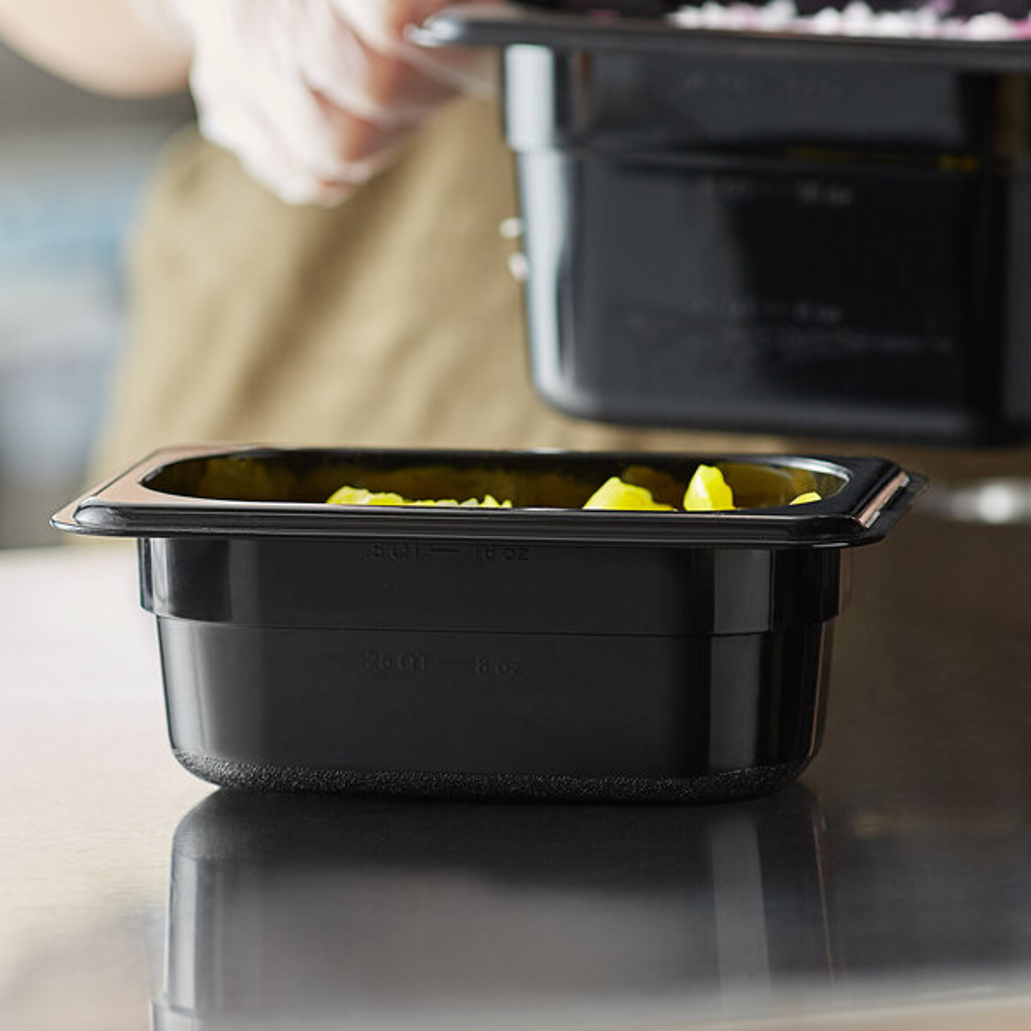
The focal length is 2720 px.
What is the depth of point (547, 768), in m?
0.560
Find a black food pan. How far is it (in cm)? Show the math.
Position in the image: (495, 619)
Edges: (55, 523), (832, 619)
Span in pixels = √((832 − 55)² + (619 − 523)²) = 783 px
True span ≈ 16.0 cm
Depth = focal length × true span / span in pixels = 2720 × 16.0 / 783 = 55.6 cm
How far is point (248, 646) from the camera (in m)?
0.561
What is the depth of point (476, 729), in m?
0.557
